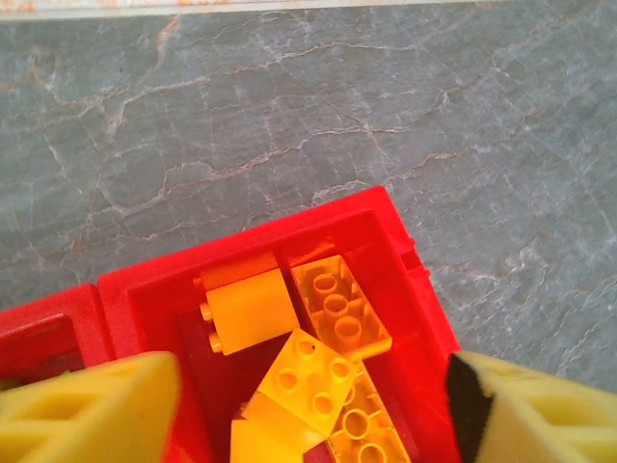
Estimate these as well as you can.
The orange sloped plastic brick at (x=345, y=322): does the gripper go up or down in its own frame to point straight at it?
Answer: down
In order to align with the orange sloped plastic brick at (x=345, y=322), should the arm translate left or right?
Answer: right
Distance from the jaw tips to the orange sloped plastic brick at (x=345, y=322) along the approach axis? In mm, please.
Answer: 81
